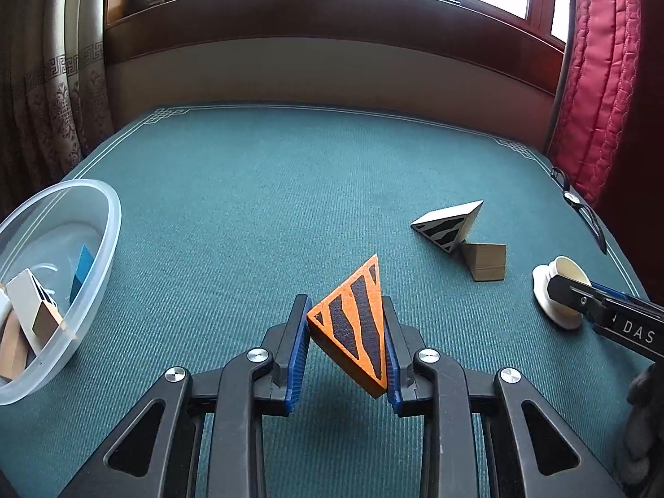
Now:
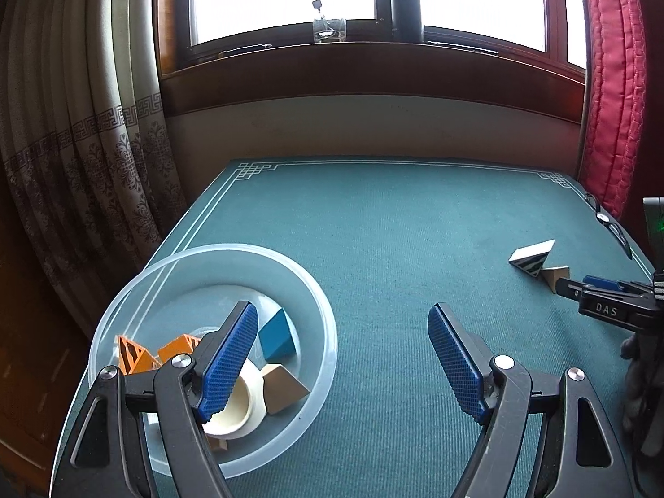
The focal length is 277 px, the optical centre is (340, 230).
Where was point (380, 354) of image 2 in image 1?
[166, 318]
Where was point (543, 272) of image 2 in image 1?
[463, 246]
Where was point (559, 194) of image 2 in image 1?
[517, 163]
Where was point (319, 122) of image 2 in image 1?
[244, 66]
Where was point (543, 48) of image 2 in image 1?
[523, 15]
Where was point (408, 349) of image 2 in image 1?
[199, 320]
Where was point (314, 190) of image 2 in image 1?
[207, 131]
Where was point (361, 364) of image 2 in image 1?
[142, 326]
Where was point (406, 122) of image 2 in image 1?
[339, 68]
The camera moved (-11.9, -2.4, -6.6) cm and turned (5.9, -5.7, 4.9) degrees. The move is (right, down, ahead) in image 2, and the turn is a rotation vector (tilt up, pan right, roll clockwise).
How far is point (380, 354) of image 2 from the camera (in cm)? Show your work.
Match in image 1: (166, 318)
Lens distortion: too large to triangulate
Depth ≈ 20.6 cm
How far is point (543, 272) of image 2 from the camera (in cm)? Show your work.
Match in image 1: (463, 246)
Lens distortion: too large to triangulate
Depth ≈ 25.5 cm
